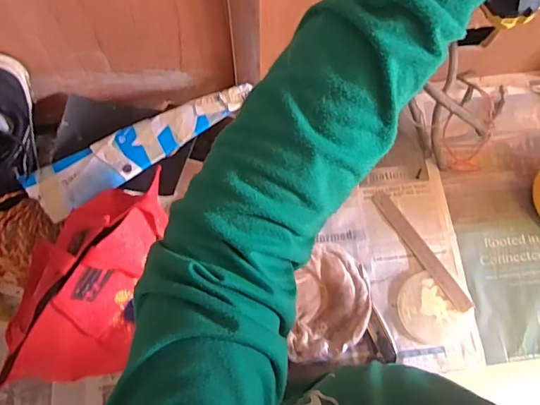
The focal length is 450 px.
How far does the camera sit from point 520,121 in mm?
828

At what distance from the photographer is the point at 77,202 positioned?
67.0 cm

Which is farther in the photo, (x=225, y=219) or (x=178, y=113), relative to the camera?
(x=178, y=113)

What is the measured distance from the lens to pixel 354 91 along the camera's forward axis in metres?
0.235

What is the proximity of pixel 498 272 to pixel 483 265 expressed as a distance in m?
0.026

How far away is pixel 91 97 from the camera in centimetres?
75.6

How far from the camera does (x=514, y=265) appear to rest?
0.742m

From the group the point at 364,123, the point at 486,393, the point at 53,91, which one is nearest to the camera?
the point at 364,123

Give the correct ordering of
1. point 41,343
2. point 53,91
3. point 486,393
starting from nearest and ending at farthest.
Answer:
1. point 41,343
2. point 486,393
3. point 53,91

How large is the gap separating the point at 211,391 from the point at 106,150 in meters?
0.551

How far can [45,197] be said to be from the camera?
67.1 cm

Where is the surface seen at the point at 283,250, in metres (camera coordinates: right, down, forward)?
(0.008, 0.028, 0.268)

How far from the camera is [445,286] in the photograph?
2.357 feet

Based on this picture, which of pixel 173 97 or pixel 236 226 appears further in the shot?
pixel 173 97

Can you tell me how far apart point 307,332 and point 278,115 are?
0.512 m

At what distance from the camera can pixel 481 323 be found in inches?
27.89

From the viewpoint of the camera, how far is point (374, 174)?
80.1 cm

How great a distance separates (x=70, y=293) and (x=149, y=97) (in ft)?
1.265

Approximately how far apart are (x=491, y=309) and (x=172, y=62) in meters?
0.637

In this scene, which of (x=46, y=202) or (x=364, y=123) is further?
(x=46, y=202)

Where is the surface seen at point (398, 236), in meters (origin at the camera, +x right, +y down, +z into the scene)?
(0.215, 0.057, 0.757)

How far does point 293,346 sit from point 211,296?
1.542 feet

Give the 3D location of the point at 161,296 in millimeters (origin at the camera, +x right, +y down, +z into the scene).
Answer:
(-61, 53, 253)
